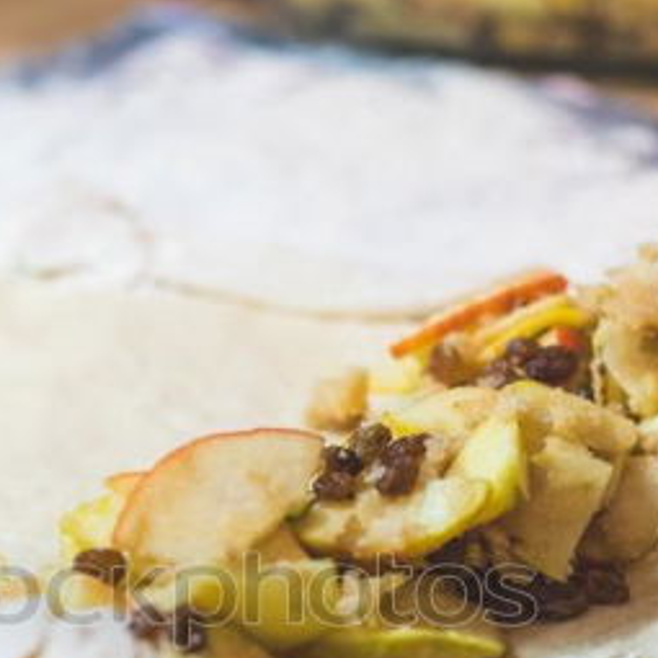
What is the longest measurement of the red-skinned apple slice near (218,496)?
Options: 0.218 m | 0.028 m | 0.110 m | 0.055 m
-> 0.055 m
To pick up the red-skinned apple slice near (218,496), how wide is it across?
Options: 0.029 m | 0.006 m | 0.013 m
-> 0.029 m
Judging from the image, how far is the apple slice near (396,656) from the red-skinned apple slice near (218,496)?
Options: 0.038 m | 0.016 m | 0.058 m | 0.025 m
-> 0.058 m
